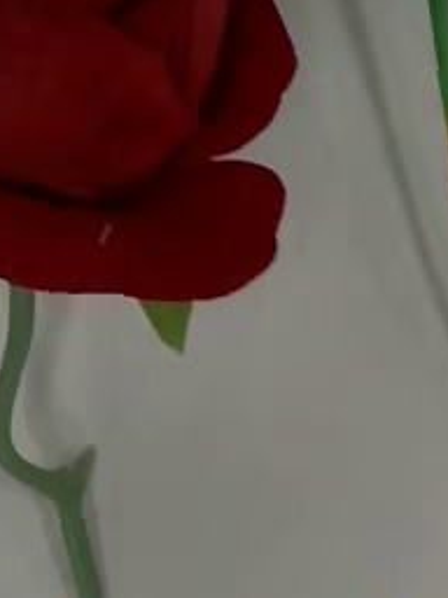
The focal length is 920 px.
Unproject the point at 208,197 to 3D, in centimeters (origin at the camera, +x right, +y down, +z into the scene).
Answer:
(-0.2, -1.4, 13.1)

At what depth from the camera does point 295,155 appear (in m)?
0.191

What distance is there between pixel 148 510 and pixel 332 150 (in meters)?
0.092

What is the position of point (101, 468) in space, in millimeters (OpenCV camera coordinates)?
(-27, 38, 206)

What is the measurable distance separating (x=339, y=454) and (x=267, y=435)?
0.021 meters

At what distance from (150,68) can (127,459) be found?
4.42 inches

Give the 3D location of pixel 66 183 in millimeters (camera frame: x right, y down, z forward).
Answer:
(-21, -15, 123)

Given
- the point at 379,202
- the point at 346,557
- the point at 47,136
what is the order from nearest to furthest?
the point at 47,136 < the point at 379,202 < the point at 346,557

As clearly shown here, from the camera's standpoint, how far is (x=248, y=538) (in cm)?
22.6

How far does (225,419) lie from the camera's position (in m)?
0.211

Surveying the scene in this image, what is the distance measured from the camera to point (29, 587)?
0.212m

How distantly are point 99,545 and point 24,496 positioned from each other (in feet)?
0.075

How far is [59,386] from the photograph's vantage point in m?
0.195

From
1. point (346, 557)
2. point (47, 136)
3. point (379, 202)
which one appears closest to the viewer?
point (47, 136)

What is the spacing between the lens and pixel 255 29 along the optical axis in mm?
137

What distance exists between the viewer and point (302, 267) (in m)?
0.201

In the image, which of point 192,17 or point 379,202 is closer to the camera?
point 192,17

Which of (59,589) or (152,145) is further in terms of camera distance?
(59,589)

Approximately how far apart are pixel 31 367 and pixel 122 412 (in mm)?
23

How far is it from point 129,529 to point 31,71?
0.431 feet

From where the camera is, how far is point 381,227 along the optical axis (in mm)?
204

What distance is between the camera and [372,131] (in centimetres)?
19.4

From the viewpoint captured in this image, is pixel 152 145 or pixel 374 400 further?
pixel 374 400
